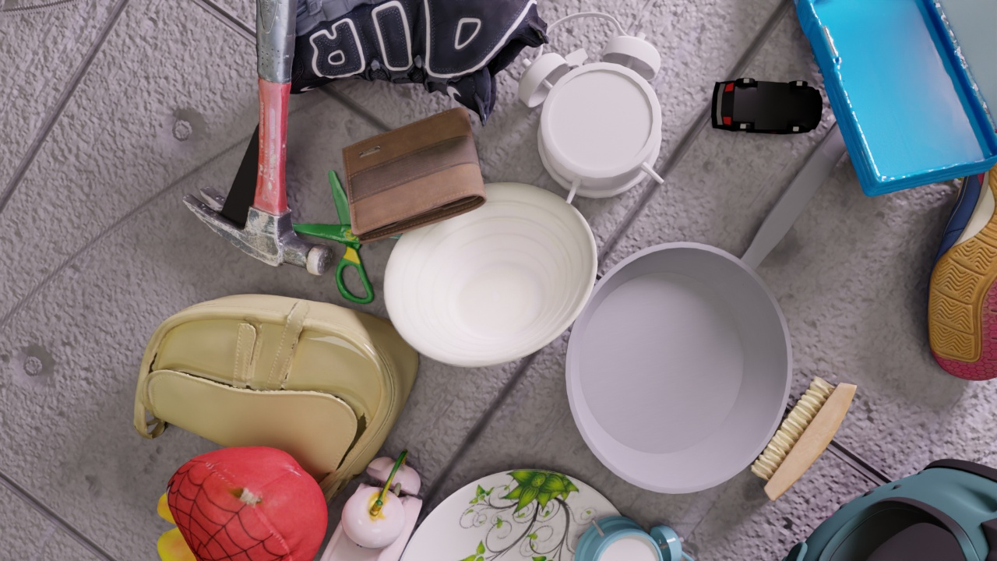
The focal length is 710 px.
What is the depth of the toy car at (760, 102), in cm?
59.4
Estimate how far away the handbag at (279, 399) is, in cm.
62.9
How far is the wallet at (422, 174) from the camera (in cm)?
61.8
